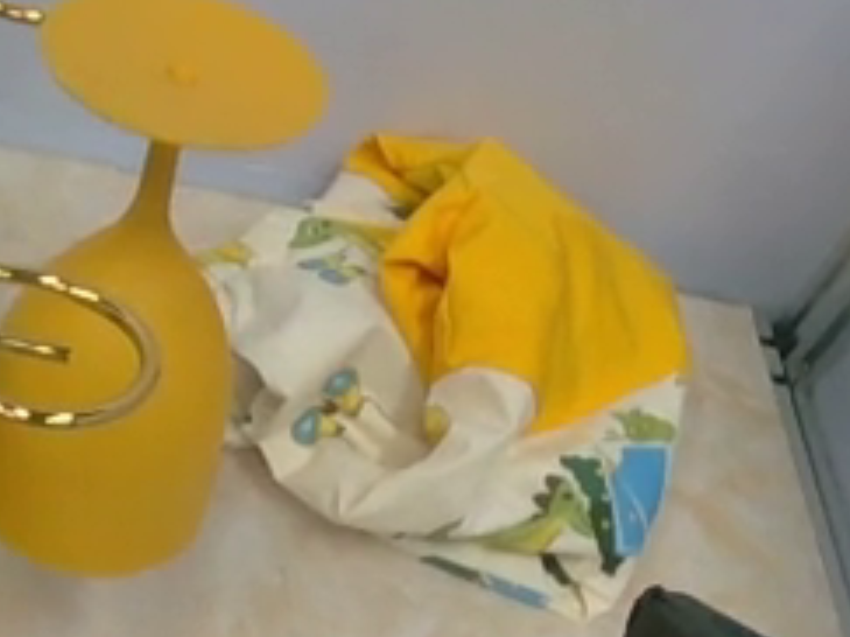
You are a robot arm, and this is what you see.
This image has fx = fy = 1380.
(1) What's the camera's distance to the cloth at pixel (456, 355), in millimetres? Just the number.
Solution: 576
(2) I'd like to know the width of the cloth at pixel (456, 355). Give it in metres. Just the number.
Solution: 0.227
